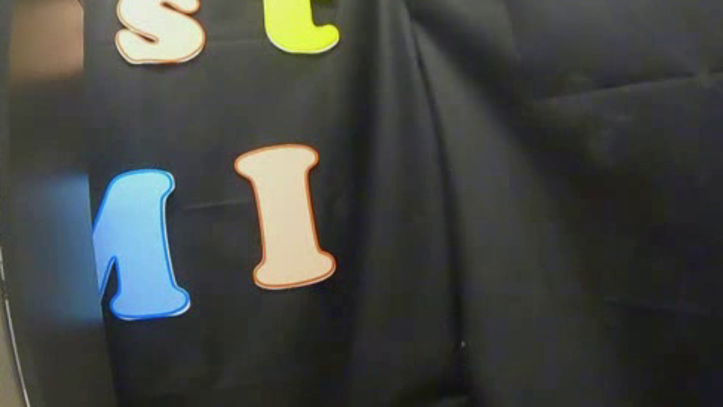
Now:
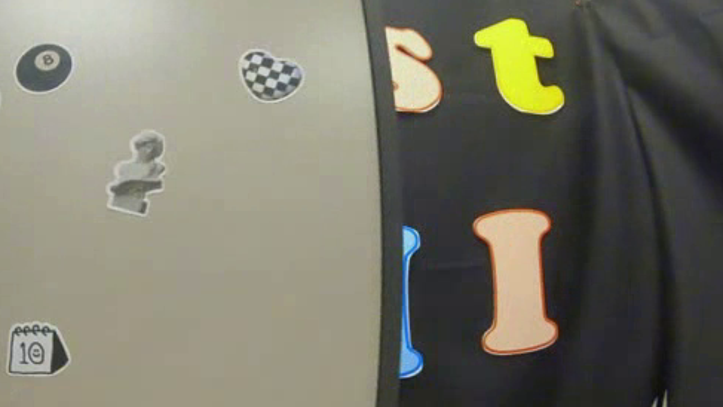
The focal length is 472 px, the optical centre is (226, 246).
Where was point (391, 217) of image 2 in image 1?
[2, 162]
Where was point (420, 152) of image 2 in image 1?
[180, 98]
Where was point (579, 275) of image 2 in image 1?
[360, 207]
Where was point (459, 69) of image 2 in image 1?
[228, 17]
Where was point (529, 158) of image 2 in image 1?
[296, 96]
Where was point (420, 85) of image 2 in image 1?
[182, 36]
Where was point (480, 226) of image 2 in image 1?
[241, 164]
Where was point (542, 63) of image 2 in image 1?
[319, 4]
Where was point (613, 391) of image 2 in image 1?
[414, 327]
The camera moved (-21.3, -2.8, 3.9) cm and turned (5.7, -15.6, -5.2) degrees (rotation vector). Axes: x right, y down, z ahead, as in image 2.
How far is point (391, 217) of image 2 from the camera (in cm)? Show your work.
Match in image 1: (2, 162)
Lens distortion: too large to triangulate
Depth ≈ 36.9 cm
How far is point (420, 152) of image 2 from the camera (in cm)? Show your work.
Match in image 1: (180, 98)
Lens distortion: too large to triangulate
Depth ≈ 83.3 cm
